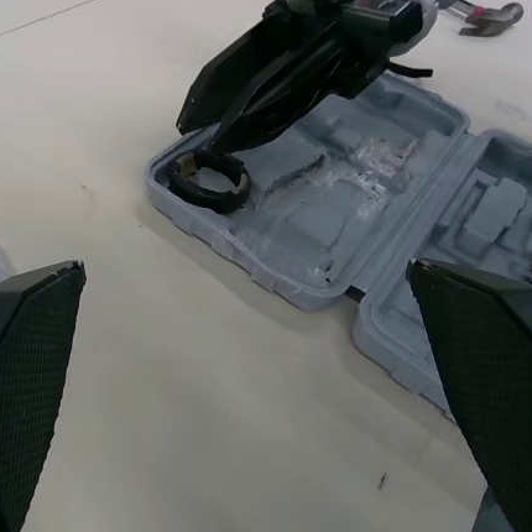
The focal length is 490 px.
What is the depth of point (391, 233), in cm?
24.7
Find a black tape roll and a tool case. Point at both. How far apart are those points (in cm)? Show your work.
Black tape roll: at (188, 163), depth ≈ 26.6 cm
Tool case: at (380, 180), depth ≈ 28.5 cm
Difference across the image ≈ 11.3 cm
Depth difference = 28.5 - 26.6 = 1.9 cm
Distance = √(difference across the image² + depth difference²) = √(11.3² + 1.9²) = 11.5 cm
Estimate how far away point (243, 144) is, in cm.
21.6
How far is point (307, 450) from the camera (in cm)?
19.0
